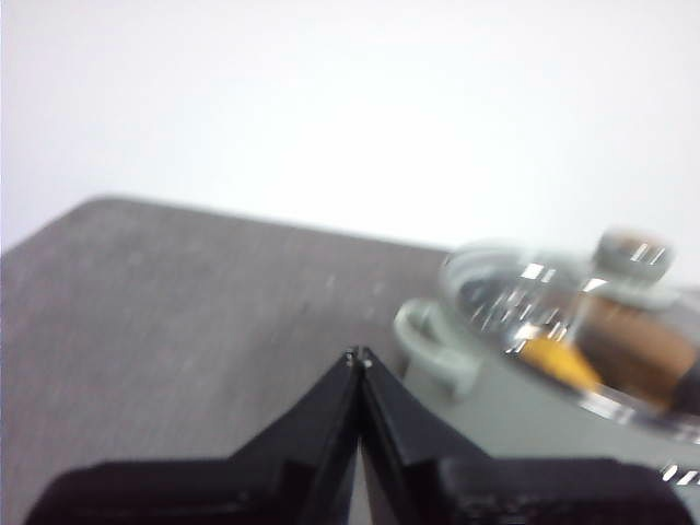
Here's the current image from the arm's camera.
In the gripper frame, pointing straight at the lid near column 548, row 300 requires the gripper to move down.
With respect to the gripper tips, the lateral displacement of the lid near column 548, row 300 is 17.0 cm right.
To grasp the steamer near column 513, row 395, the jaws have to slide right.
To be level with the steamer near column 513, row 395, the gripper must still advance 12.1 cm.
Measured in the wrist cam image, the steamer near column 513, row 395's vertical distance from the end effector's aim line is 9.6 cm down.
